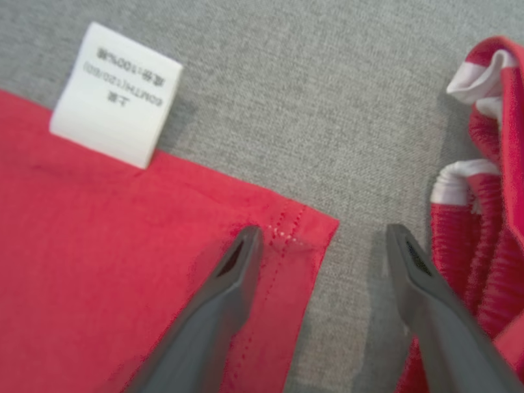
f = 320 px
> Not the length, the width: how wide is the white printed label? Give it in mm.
26 millimeters
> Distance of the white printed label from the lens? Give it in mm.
84 millimeters
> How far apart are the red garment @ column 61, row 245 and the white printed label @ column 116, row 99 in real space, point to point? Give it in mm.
44 millimeters
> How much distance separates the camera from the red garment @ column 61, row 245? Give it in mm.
88 millimeters
